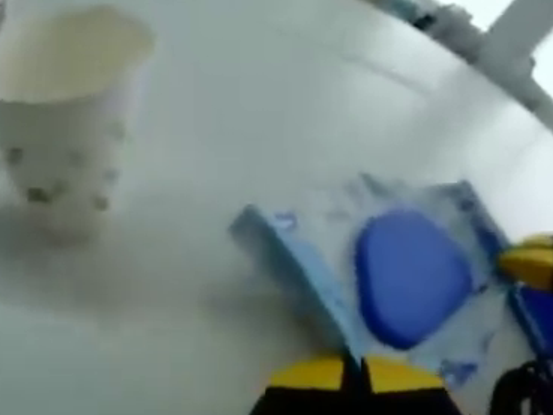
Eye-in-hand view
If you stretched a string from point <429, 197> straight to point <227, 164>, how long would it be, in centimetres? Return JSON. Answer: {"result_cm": 15.1}
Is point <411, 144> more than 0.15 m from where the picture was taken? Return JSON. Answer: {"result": true}
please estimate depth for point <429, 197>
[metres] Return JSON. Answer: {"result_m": 0.223}
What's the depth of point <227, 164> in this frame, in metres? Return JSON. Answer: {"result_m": 0.189}
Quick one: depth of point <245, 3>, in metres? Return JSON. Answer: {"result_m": 0.388}
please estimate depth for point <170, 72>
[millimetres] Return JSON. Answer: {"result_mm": 225}
